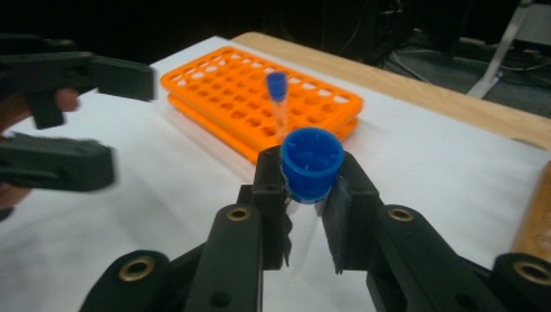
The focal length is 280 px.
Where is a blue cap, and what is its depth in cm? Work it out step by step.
Pixel: (312, 152)
Edges: (312, 128), (312, 202)
Size in pixels = 202 - 128 = 74 px
True size ≈ 2.2 cm
Distance from the camera = focal length × true size / size in pixels = 280 × 2.2 / 74 = 8.3 cm
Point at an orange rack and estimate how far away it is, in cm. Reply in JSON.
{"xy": [217, 87], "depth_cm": 35.7}
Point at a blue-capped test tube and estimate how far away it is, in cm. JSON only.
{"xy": [276, 78], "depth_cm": 21.4}
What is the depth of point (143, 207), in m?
0.281
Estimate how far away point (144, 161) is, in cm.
33.0
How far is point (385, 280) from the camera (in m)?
0.069
